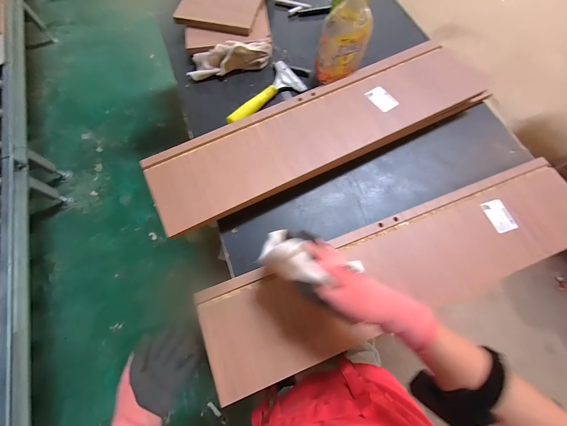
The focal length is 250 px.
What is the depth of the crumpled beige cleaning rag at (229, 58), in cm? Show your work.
Endpoints: (186, 73), (271, 57)
Real size ≈ 21.1 cm
Size in the image = sqrt((271 - 186)^2 + (73 - 57)^2) = 86 px
Depth = focal length * real size / size in the image = 250 * 21.1 / 86 = 61.3 cm
